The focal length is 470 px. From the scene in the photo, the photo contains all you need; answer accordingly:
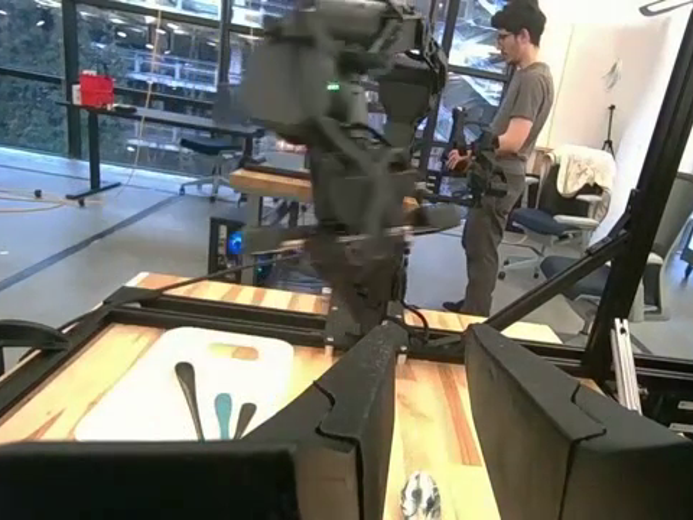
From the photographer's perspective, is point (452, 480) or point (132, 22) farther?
point (132, 22)

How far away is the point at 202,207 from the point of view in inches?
171.40

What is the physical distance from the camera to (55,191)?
4211 millimetres

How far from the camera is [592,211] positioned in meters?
3.07

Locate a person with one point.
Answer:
[514,132]

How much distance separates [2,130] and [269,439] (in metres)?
5.65

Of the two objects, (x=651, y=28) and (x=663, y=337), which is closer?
(x=663, y=337)

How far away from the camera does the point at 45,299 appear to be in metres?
2.50

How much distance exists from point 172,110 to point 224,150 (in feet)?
2.09

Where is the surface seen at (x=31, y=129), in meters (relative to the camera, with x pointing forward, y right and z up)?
(4.579, -2.871, 1.196)

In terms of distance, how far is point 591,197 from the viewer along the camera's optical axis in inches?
122.10

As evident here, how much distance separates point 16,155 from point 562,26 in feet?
16.89

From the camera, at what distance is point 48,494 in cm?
3.8

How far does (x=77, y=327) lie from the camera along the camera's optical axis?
635 mm

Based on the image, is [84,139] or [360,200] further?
[84,139]

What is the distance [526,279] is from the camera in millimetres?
3401

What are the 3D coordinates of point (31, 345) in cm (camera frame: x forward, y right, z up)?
(57.7, -36.4, -10.0)

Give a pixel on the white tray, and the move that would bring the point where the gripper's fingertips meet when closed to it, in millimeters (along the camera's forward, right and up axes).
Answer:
(205, 382), offset (425, -175, -115)

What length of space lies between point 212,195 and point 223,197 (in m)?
0.10
